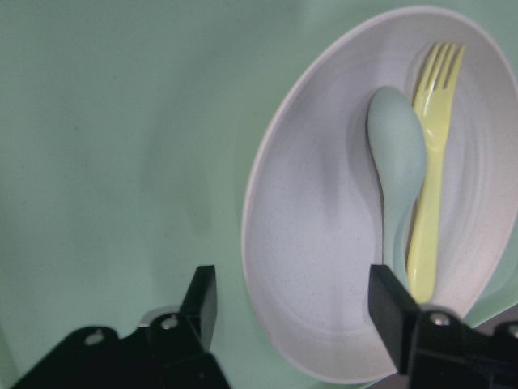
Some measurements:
The fork is located 13.1 centimetres from the end effector's fingertips.
The spoon is positioned to the gripper's right.
To point right at the spoon, the image-frame shift for the gripper is up.
The TCP, moving up or down in the tool frame to center on the plate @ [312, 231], needs to go 1.1 centimetres up.
The lateral shift required before the jaws line up with the plate is 1.2 centimetres to the right.
Moving straight along its axis, the tool tip reaches the level of the plate after 4.1 centimetres.
